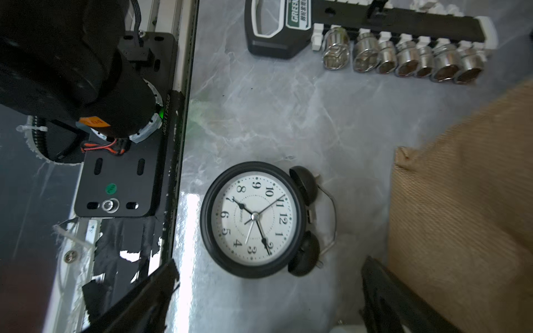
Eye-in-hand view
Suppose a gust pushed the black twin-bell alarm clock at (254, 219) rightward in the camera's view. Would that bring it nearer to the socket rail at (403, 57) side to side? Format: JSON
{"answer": "yes"}
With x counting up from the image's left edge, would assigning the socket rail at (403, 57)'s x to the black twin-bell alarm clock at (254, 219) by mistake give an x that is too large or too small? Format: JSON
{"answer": "too large"}
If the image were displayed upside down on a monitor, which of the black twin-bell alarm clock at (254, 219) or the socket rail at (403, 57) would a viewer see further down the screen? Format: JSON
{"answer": "the socket rail"}
